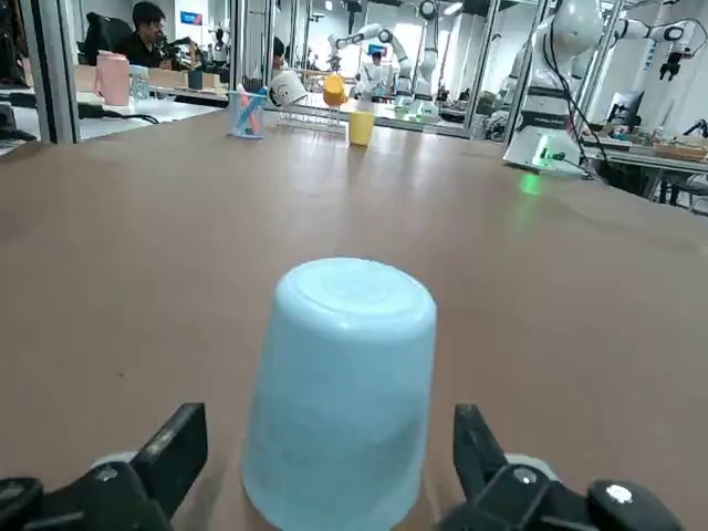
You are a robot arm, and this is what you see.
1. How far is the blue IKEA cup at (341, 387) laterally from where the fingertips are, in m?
0.004 to the right
